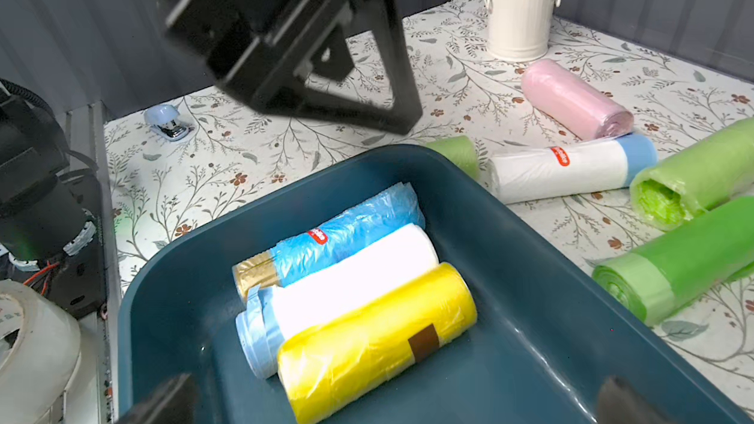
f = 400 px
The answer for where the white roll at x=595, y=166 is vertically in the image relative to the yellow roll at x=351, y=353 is up.
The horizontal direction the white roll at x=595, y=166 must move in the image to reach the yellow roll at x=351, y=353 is left.
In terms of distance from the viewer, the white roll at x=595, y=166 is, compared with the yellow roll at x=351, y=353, farther.
